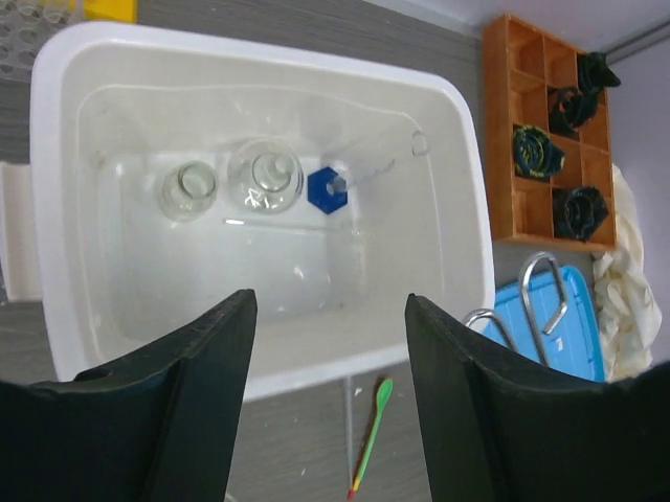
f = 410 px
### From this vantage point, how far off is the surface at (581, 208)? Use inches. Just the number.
25.1

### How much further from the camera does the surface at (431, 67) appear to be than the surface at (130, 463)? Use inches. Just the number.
21.1

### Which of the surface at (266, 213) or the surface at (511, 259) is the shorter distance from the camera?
surface at (266, 213)

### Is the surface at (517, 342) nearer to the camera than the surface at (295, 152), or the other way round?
surface at (295, 152)

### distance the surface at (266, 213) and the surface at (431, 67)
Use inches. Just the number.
14.1

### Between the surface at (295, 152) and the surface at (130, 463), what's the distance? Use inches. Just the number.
17.1

